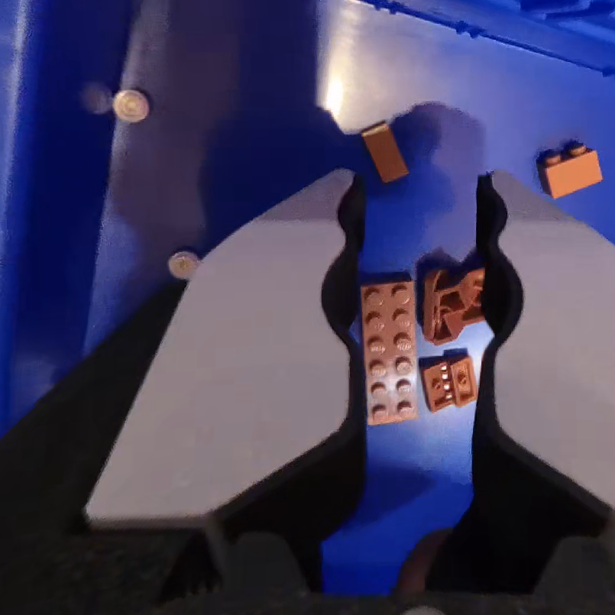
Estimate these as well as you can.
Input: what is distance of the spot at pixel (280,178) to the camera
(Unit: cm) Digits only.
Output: 17.0
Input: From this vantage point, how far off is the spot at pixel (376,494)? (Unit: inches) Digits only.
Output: 8.7
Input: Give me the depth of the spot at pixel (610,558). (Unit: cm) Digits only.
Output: 6.2
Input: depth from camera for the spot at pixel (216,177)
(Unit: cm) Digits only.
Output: 16.9
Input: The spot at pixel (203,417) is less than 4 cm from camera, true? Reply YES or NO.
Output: NO
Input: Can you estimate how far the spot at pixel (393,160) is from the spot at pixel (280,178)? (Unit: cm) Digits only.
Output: 3.1
